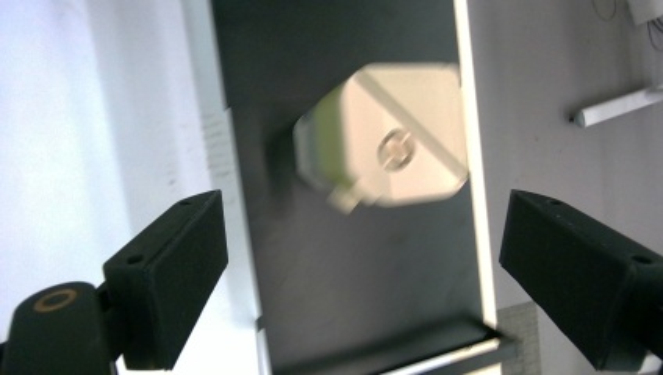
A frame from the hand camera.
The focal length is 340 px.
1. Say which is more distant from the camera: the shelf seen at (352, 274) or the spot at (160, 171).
the spot at (160, 171)
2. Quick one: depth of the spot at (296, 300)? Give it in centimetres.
24.9 cm
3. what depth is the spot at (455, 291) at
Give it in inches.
11.2 in
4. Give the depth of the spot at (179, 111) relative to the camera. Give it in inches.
14.3 in
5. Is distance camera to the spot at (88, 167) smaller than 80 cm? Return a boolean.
true
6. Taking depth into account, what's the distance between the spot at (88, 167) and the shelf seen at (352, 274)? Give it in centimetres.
29.1 cm
